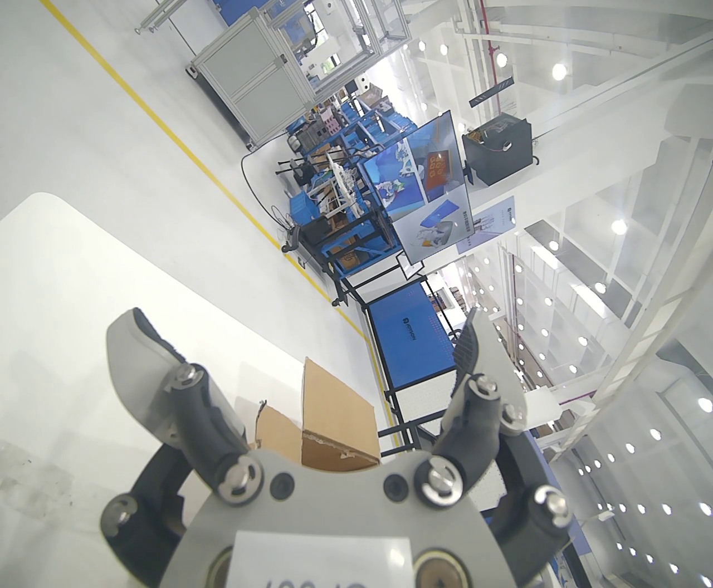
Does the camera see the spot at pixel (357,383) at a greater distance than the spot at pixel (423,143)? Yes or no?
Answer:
Yes.
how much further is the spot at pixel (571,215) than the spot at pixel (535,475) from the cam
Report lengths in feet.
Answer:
13.3 ft.
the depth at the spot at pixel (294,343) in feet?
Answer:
6.7 ft.
